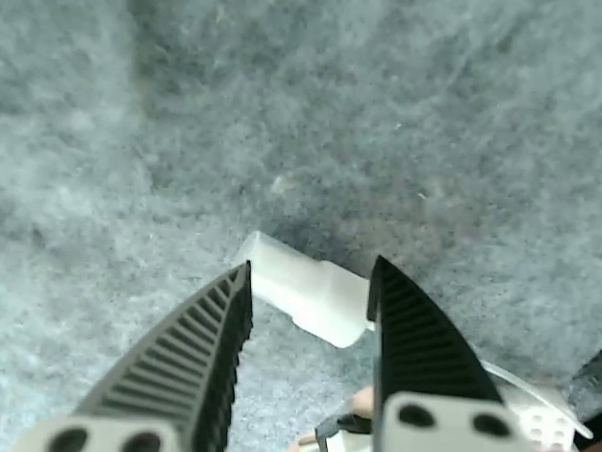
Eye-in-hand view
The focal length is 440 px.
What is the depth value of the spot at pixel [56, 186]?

113 mm.

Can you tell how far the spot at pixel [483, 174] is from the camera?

Somewhere near 123 mm.

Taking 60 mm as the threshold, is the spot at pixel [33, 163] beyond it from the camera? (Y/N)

Y.

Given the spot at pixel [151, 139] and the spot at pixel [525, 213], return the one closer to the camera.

The spot at pixel [151, 139] is closest.

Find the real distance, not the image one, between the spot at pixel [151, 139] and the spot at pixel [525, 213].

My estimate is 108 mm.

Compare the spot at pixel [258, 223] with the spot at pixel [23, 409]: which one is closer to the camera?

The spot at pixel [258, 223] is nearer the lens.

